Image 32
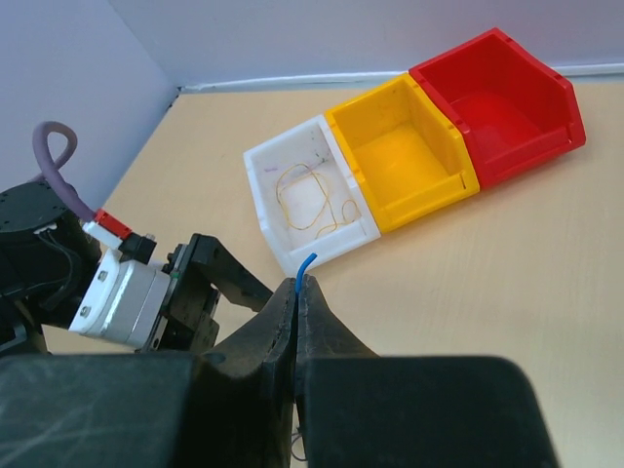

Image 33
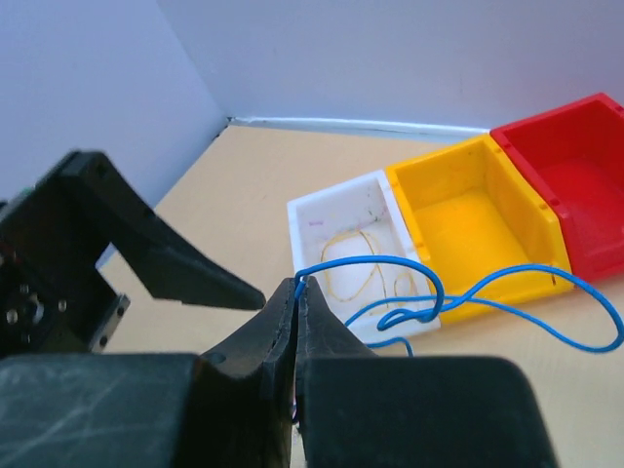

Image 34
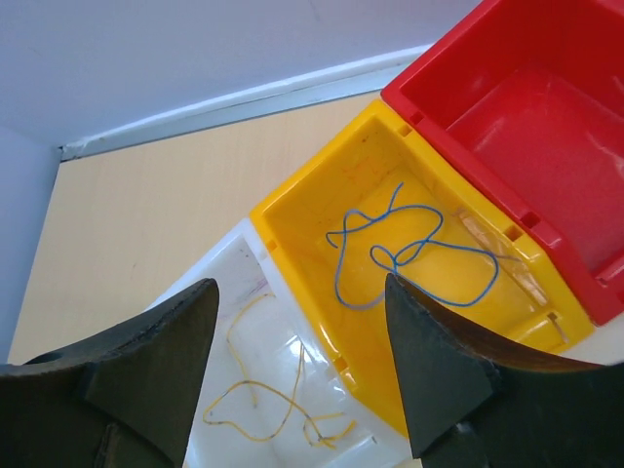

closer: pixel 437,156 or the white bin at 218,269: Pixel 437,156.
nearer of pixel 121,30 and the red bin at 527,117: The red bin at 527,117.
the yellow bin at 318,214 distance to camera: 29.7 centimetres.
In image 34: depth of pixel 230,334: 34.4 centimetres.
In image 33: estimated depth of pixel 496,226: 42.8 centimetres.
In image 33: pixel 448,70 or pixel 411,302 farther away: Pixel 448,70.
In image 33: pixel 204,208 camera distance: 64.5 centimetres.
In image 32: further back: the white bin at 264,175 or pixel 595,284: The white bin at 264,175.
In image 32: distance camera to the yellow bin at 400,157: 51.7 centimetres.
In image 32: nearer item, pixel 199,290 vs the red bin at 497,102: Pixel 199,290.
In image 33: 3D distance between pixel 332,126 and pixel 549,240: 43.3 centimetres.
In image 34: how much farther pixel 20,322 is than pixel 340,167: 24.4 centimetres.
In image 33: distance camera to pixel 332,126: 67.9 centimetres.
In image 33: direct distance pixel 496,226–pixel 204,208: 44.6 centimetres.
